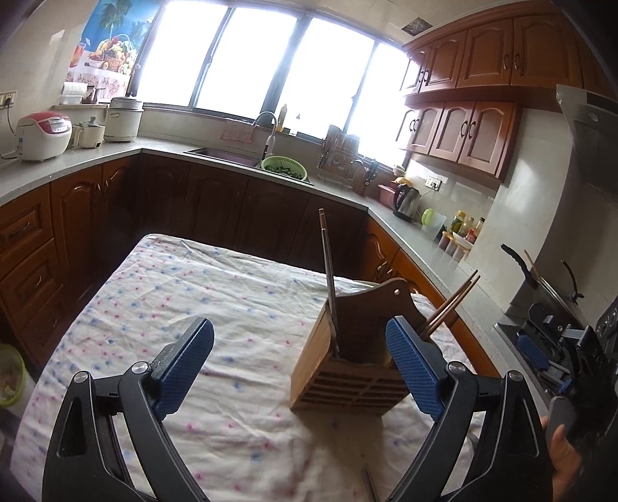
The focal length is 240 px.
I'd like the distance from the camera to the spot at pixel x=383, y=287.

0.248 m

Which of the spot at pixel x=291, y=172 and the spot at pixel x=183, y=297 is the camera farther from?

the spot at pixel x=291, y=172

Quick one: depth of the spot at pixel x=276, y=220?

1.381 m

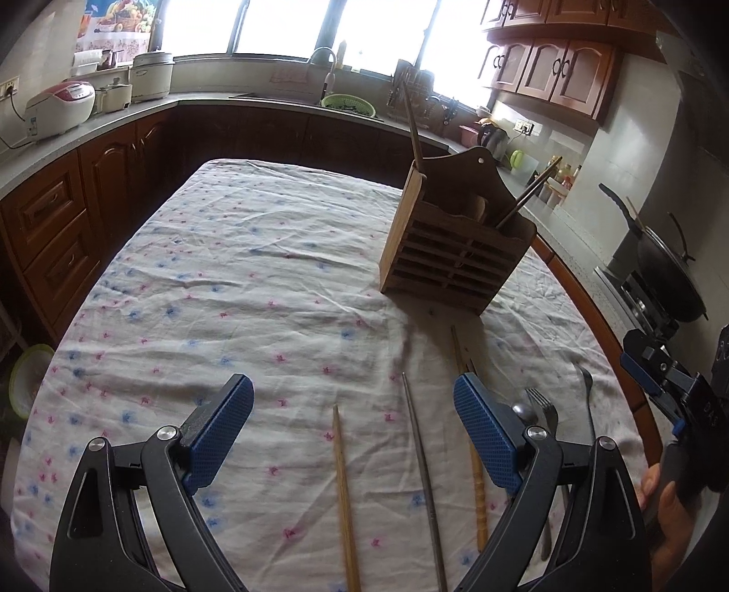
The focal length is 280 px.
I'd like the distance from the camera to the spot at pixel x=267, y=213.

0.380 m

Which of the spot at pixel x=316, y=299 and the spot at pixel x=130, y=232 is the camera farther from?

the spot at pixel x=130, y=232

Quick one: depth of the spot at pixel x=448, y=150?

1.238 m

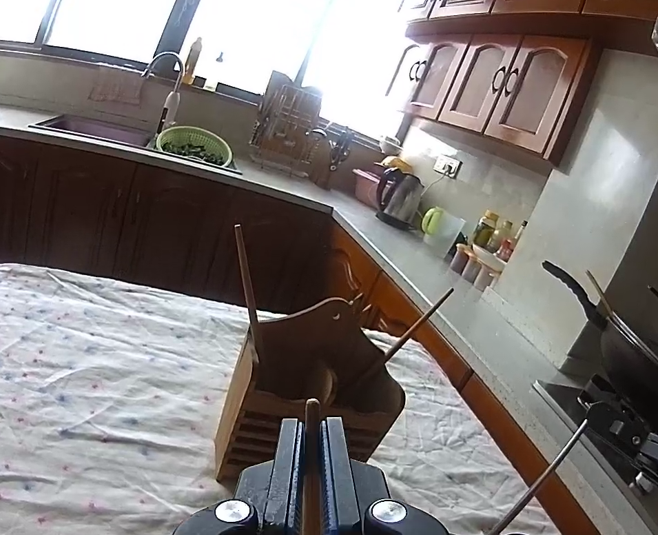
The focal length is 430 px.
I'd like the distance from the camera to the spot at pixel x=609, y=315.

0.782 m

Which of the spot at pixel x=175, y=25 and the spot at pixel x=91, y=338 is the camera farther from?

the spot at pixel x=175, y=25

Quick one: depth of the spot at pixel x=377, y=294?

1.185 m

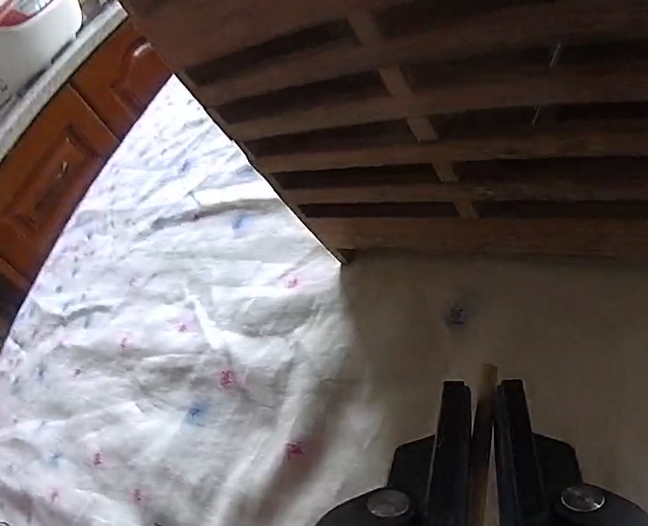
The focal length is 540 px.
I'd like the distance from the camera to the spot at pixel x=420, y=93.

0.118 m

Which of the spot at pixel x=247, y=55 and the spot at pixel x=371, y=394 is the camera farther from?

the spot at pixel x=371, y=394

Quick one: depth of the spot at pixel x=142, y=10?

0.135 m

